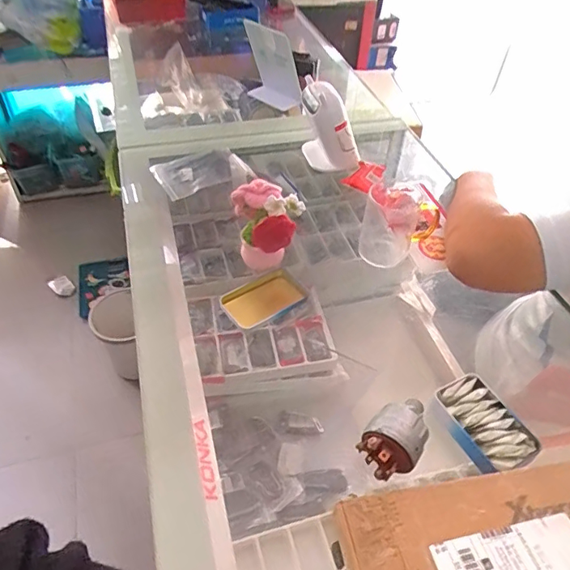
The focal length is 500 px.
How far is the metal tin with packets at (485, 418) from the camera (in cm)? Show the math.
Opposite edges: (445, 385), (521, 467)
True size ≈ 11.4 cm
Apparent size = √((521 − 445)² + (467 − 385)²) = 112 px
Distance from the camera = focal length × true size ÷ apparent size = 500 × 11.4 ÷ 112 = 50.9 cm
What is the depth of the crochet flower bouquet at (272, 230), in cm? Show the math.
Opposite edges: (261, 178), (261, 271)
True size ≈ 12.3 cm
Apparent size = 271 − 178 = 93 px
Distance from the camera = focal length × true size ÷ apparent size = 500 × 12.3 ÷ 93 = 66.1 cm
